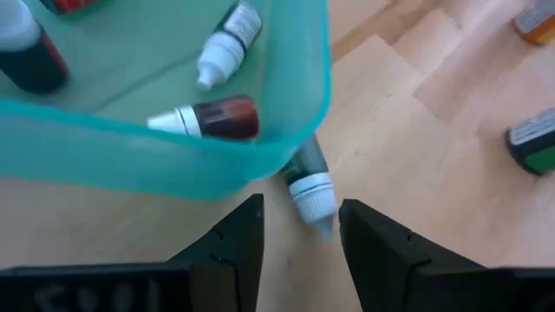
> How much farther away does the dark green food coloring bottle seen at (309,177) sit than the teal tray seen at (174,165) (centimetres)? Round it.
3 centimetres
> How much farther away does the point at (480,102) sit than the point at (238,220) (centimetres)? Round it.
10 centimetres
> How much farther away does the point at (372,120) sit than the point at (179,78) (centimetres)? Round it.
2 centimetres
